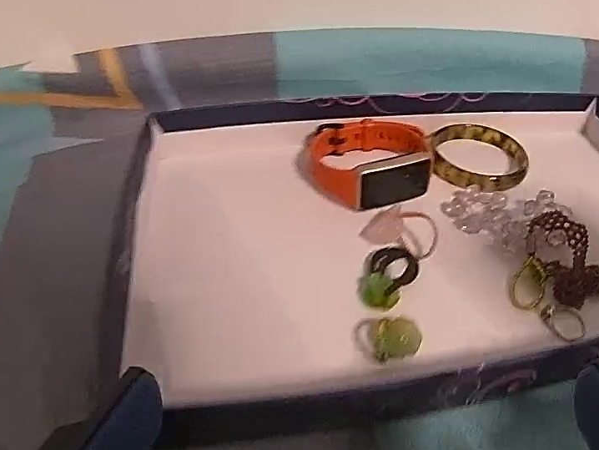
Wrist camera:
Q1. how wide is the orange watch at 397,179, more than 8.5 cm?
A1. no

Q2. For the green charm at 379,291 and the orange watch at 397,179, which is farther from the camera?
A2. orange watch

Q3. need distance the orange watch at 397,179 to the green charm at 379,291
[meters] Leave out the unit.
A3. 0.068

